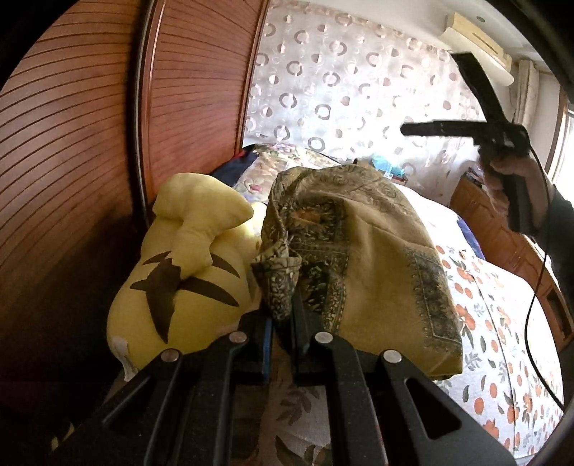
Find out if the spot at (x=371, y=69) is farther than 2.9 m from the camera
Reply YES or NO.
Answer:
NO.
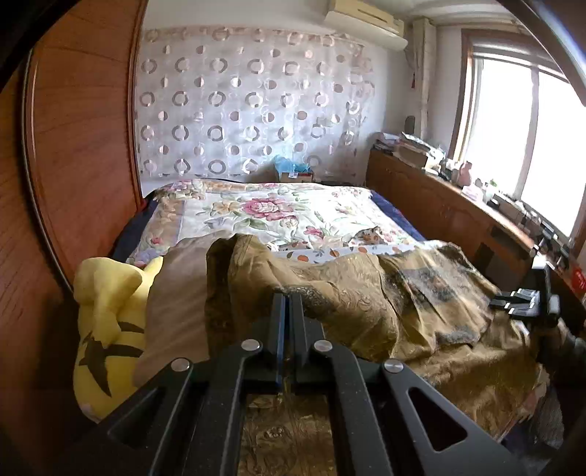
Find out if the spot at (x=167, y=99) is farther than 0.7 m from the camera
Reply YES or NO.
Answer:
YES.
